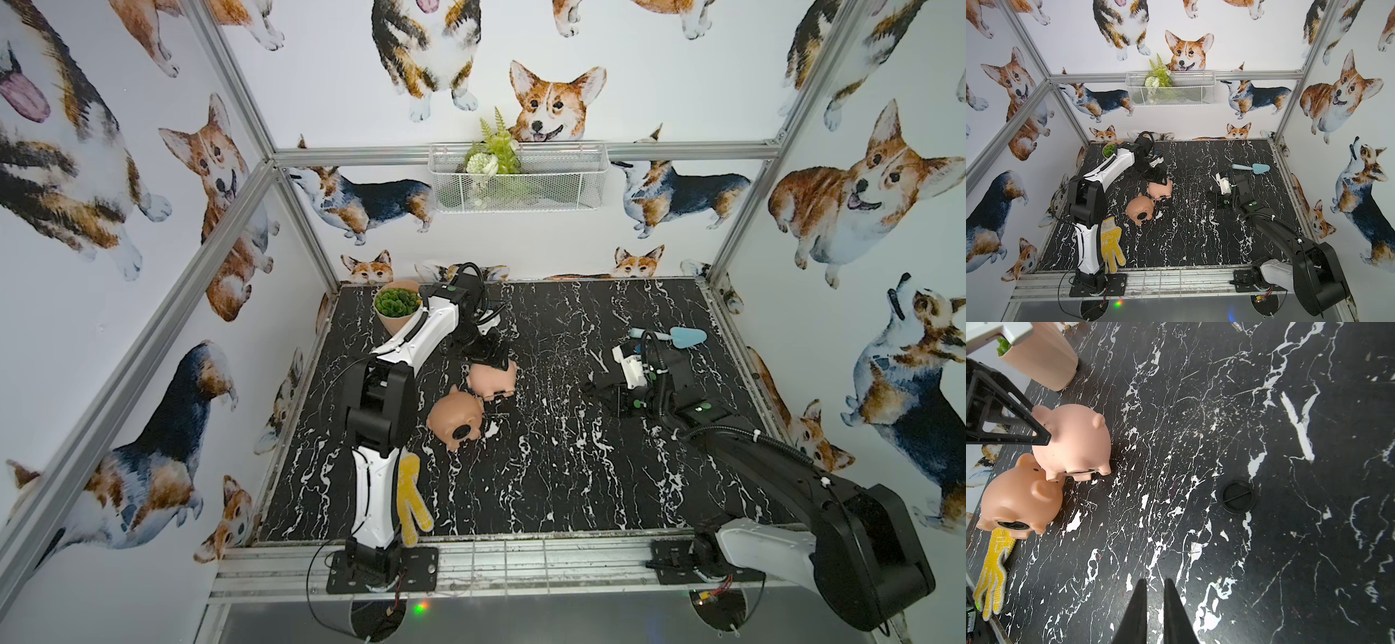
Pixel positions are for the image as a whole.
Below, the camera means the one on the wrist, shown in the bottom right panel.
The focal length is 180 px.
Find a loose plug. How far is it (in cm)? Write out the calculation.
Pixel: (1237, 497)
Endpoints: (1238, 479), (1238, 513)
Apparent span = 513 - 479 = 34 px
Physical span ~ 3.5 cm
Distance from the camera = focal length * physical span / apparent span = 180 * 3.5 / 34 = 18.5 cm
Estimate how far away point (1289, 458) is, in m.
0.183
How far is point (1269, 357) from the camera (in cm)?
22.2
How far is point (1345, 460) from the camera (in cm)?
16.2
